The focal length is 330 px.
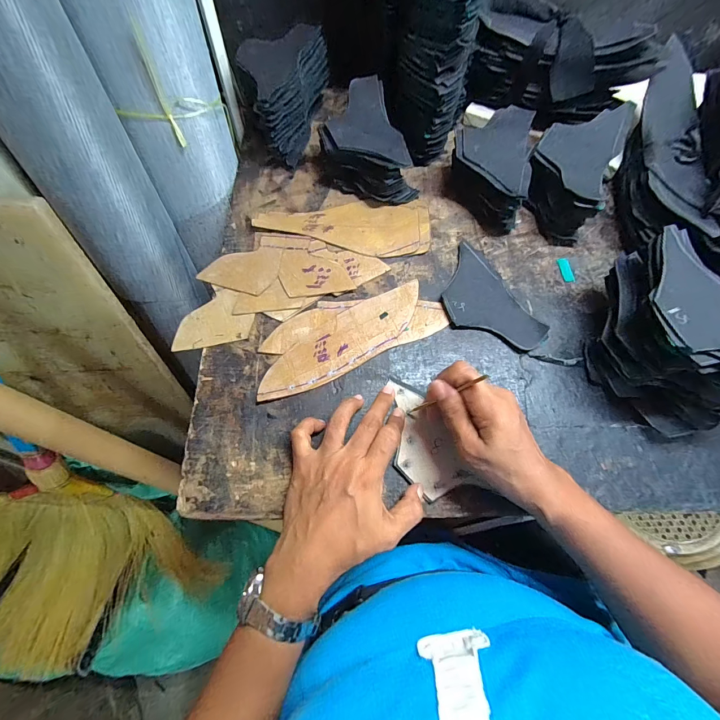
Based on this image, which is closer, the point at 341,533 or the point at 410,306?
the point at 341,533

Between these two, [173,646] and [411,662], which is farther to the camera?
[173,646]

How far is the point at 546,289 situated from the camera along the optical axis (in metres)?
0.389

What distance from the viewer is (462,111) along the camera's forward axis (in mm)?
481

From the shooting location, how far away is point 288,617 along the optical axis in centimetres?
23.3

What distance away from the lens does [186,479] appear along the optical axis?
301mm

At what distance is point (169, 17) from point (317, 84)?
19.8 centimetres

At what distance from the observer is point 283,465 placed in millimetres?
308

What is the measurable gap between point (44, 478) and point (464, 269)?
69.2cm

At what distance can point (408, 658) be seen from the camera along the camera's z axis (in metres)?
0.196

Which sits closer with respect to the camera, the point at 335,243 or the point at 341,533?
the point at 341,533

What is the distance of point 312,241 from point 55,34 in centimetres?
26.9

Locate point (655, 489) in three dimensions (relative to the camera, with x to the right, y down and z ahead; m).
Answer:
(0.277, 0.122, 0.307)

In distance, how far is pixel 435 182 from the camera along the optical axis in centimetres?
45.0

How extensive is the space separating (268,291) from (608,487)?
39.8 centimetres

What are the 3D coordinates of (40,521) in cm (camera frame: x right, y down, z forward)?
(-59.4, 30.1, 60.8)

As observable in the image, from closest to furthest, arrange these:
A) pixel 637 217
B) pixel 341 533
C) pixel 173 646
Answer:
pixel 341 533 → pixel 637 217 → pixel 173 646

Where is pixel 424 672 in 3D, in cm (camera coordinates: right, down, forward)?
(3.6, 17.5, 18.3)

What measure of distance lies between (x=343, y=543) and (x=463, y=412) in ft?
0.449

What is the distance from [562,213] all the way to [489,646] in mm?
430

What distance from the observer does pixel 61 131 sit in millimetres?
309

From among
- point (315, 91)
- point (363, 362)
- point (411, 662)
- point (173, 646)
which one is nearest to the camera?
point (411, 662)

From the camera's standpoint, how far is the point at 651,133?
39.4 centimetres
